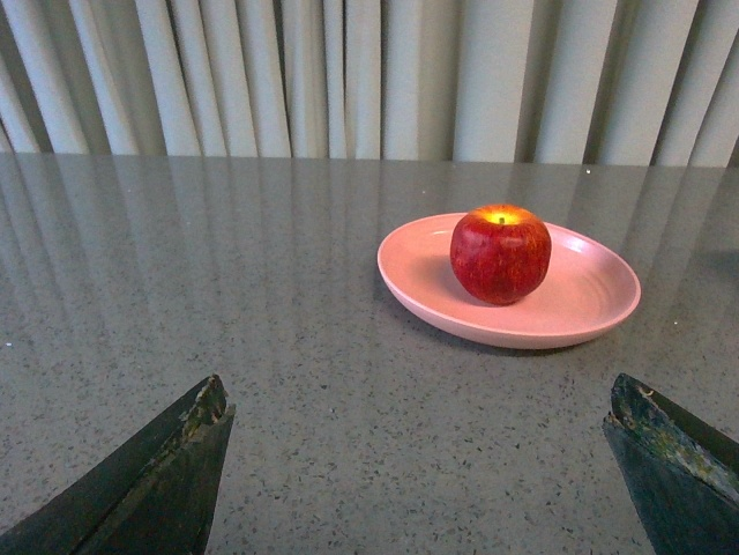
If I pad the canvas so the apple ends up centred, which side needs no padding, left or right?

Left.

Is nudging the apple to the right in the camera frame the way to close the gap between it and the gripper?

No.

